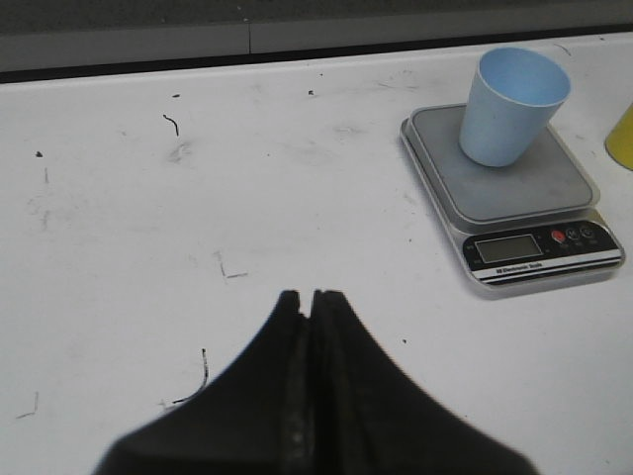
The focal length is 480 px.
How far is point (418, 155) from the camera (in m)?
0.463
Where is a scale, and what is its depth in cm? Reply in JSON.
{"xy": [526, 232], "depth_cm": 42.2}
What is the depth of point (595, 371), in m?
0.373
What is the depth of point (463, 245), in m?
0.407
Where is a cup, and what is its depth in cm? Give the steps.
Pixel: (519, 88)
Edges: (472, 79), (539, 131)
Apparent size = √((539 - 472)² + (131 - 79)²) = 85 px
True size ≈ 7.0 cm
Depth = focal length · true size / apparent size = 480 · 7.0 / 85 = 39.5 cm
